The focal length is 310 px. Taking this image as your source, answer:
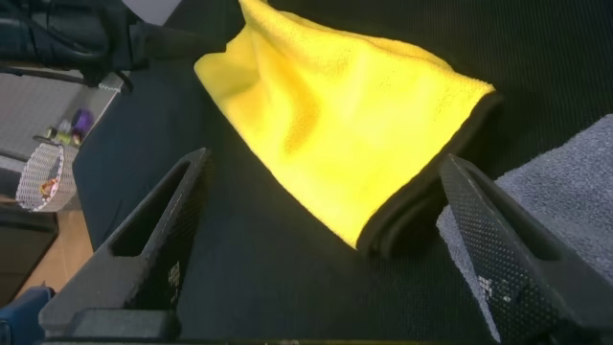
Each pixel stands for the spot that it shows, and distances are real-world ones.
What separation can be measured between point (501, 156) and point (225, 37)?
34.2 cm

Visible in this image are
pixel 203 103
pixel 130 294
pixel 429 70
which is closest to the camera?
pixel 130 294

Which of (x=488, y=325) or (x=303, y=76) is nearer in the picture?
(x=488, y=325)

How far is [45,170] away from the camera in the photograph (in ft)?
5.607

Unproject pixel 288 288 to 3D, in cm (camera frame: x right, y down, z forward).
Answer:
(-1.1, 8.3, 22.8)

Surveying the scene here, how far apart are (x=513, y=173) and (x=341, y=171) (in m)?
0.099

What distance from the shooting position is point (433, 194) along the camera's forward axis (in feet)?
0.587

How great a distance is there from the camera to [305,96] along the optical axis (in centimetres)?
25.2

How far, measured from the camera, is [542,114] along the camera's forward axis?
18.0 centimetres

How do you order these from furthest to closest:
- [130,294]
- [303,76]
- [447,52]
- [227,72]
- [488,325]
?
[227,72] → [303,76] → [447,52] → [488,325] → [130,294]

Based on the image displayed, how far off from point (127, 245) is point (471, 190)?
104 millimetres

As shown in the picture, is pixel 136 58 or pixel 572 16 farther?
pixel 136 58

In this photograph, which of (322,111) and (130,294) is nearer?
(130,294)

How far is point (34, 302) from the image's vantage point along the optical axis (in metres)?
0.375

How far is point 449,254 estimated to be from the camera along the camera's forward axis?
18.2 cm

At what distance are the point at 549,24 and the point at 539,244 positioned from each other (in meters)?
0.185

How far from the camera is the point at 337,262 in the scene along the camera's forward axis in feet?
0.709

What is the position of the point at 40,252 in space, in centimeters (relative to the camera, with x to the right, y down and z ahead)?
(-167.5, 48.7, 195.6)

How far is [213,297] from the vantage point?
0.865 ft

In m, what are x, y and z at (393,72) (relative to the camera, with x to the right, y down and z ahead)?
(0.057, -0.067, 0.200)

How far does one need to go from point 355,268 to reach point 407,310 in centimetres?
4.1

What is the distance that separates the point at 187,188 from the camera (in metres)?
0.100

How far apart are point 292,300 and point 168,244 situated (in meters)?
0.159
